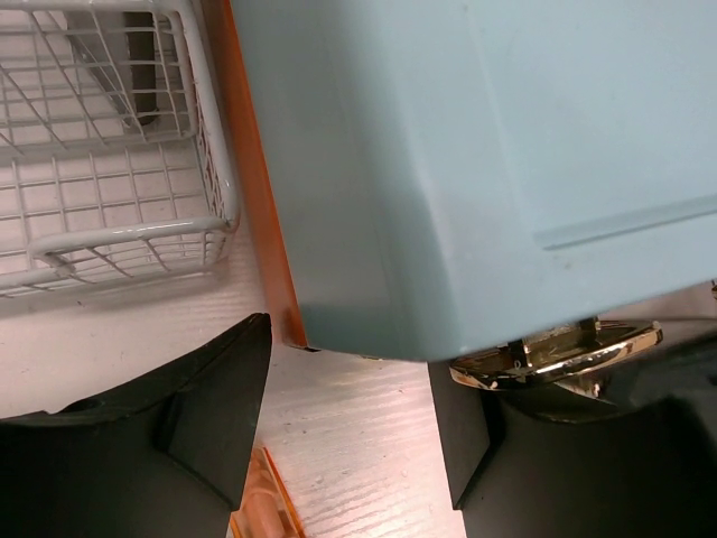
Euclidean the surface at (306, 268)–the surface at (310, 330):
1.5 cm.
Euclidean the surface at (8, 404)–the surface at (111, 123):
11.1 cm.
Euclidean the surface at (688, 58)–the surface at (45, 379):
19.9 cm.
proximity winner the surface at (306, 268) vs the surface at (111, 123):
The surface at (306, 268).
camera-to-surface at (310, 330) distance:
9.3 cm.
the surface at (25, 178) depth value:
16.4 cm.
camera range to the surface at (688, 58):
6.1 cm.
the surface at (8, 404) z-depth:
15.3 cm.
